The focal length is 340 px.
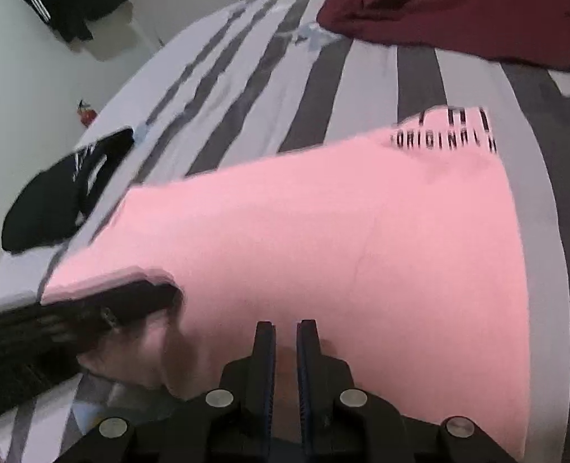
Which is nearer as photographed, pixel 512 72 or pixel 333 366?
pixel 333 366

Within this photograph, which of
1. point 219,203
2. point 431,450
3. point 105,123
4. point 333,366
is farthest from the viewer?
point 105,123

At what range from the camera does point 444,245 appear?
13.5cm

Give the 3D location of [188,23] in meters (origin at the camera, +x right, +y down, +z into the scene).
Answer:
(-0.674, -1.472, 2.052)

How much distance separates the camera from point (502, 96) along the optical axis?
0.706ft

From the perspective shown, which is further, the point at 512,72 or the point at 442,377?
the point at 512,72

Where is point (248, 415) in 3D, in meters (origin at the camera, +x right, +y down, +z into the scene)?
(-0.008, 0.043, 0.072)

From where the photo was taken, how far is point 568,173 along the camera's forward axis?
0.500 ft

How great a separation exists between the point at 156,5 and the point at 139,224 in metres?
2.480

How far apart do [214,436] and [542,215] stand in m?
0.183

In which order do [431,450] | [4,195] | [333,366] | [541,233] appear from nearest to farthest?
1. [431,450]
2. [333,366]
3. [541,233]
4. [4,195]

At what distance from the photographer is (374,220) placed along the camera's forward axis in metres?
0.157

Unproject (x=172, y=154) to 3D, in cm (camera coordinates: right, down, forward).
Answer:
(-12.6, -8.7, 36.9)

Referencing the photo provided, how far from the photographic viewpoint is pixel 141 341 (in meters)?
0.152

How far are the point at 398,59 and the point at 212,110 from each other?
0.228 metres

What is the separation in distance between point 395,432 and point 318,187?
14.4 cm

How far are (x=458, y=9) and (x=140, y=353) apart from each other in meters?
0.443

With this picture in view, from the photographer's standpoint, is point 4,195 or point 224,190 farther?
point 4,195

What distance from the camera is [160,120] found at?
470 mm

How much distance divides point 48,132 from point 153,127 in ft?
5.489

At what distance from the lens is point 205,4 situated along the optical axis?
190.8 cm

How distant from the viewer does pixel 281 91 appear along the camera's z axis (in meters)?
0.359

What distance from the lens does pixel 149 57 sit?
2238 mm
